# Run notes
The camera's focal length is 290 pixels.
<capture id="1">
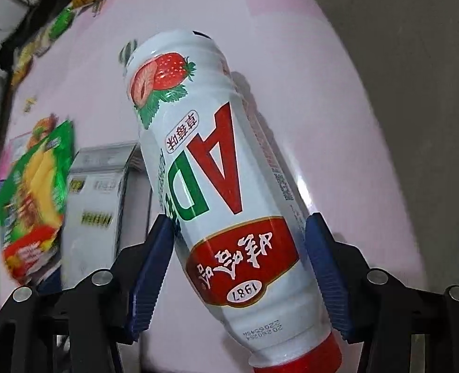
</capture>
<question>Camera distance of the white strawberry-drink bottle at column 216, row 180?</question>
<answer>11.2 centimeters</answer>
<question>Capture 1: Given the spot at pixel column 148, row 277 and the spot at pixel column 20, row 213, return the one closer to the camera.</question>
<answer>the spot at pixel column 148, row 277</answer>
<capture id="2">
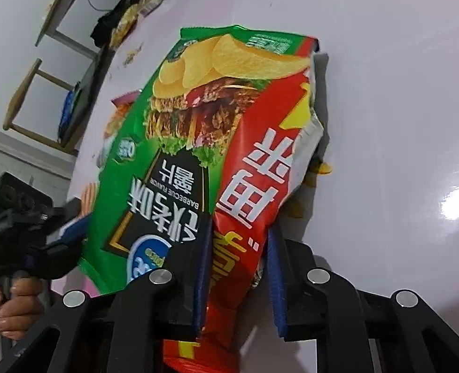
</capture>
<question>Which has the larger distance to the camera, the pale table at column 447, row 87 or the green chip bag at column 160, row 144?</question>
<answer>the green chip bag</answer>
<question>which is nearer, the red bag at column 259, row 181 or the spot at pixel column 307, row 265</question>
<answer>the spot at pixel column 307, row 265</answer>
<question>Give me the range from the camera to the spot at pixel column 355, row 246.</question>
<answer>9.7 centimeters</answer>
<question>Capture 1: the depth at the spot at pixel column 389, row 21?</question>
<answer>58.7 centimeters</answer>
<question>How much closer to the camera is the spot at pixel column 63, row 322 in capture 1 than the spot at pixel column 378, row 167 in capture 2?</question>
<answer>3.4 centimeters</answer>
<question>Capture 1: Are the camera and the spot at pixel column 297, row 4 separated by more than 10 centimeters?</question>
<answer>yes</answer>
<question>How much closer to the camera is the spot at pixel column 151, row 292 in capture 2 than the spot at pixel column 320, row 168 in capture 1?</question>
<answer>8.5 centimeters</answer>
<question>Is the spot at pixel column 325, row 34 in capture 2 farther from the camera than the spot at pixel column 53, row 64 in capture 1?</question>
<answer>no</answer>
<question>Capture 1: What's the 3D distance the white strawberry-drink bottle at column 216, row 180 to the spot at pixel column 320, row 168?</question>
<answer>7.3 centimeters</answer>
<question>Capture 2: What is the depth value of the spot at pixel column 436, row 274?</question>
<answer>7.2 centimeters</answer>
